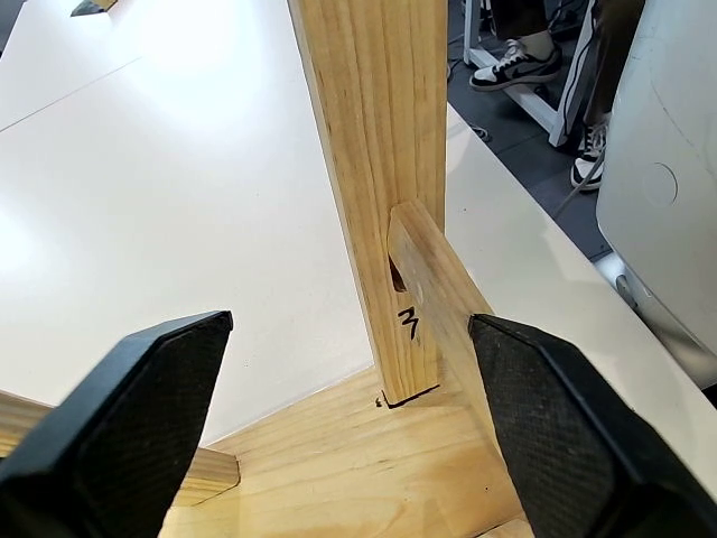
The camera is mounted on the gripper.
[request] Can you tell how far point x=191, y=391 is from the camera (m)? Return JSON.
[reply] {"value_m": 0.08}
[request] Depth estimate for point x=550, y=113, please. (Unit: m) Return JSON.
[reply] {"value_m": 1.09}
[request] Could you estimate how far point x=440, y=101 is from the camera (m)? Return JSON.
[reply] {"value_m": 0.10}
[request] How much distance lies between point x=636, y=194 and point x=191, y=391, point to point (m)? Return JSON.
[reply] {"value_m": 0.21}
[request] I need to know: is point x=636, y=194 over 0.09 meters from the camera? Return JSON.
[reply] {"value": true}
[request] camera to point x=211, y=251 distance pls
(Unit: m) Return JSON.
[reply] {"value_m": 0.34}
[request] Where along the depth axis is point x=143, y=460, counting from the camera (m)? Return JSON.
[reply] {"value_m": 0.06}
